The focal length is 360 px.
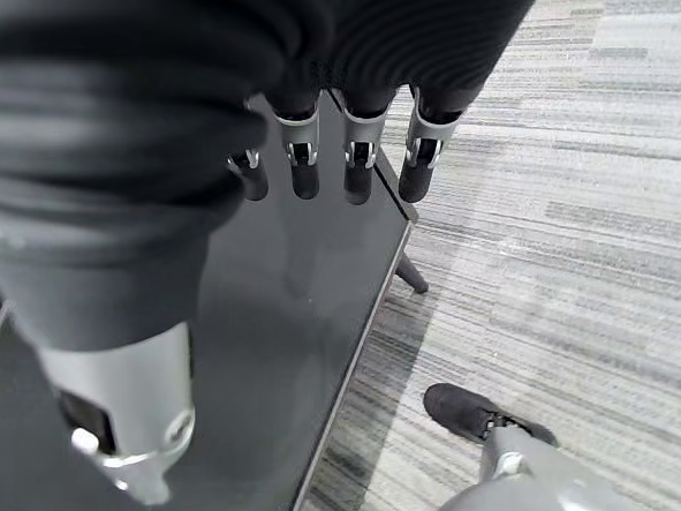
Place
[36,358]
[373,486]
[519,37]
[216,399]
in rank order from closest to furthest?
[36,358], [216,399], [373,486], [519,37]

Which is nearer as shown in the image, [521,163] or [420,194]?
[420,194]

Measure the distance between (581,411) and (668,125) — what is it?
1.493ft

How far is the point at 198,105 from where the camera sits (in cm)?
5.8

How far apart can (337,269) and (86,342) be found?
0.930 ft

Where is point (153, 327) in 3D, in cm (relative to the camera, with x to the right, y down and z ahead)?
(-3.4, 1.3, 6.4)

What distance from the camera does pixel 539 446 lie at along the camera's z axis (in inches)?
11.18

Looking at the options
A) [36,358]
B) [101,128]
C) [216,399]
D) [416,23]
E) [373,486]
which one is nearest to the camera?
[101,128]

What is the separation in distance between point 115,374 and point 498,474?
24.9cm

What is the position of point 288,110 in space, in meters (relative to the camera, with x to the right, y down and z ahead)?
(-0.018, -0.050, 0.130)

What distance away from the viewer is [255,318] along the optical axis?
0.865ft

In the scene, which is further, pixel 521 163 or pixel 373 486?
pixel 521 163

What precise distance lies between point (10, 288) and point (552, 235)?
66.7cm

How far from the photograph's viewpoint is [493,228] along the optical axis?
0.644 metres

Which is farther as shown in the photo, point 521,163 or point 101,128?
point 521,163

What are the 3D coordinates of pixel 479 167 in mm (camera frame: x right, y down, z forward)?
(260, -163, 702)

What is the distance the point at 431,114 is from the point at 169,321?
94 millimetres

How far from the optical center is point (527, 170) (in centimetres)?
65.8

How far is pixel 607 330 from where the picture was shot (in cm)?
51.3

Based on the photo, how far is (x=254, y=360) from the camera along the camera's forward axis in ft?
0.899

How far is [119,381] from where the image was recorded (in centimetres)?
6.3

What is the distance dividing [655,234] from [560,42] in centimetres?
41.9

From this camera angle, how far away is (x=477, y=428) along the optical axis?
50.2cm
